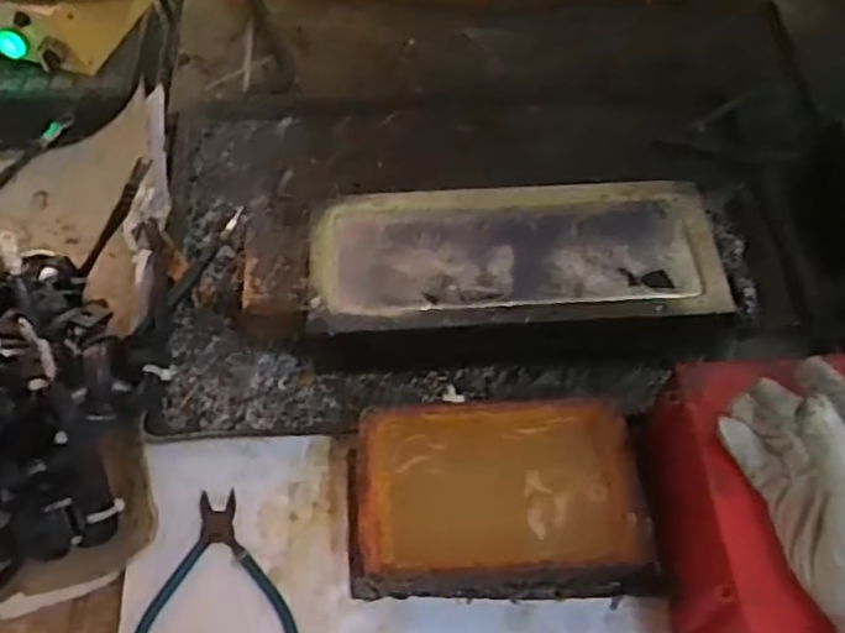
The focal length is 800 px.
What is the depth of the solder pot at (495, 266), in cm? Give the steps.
Edges: (310, 269), (717, 248)
Actual size: about 36.0 cm
Size in the image = sqrt((717 - 310)^2 + (269 - 248)^2) = 408 px
Depth = focal length * actual size / size in the image = 800 * 36.0 / 408 = 70.6 cm
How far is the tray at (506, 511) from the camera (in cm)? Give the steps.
Edges: (349, 507), (645, 499)
Actual size: about 22.6 cm
Size in the image = sqrt((645 - 349)^2 + (507 - 499)^2) = 296 px
Depth = focal length * actual size / size in the image = 800 * 22.6 / 296 = 61.1 cm
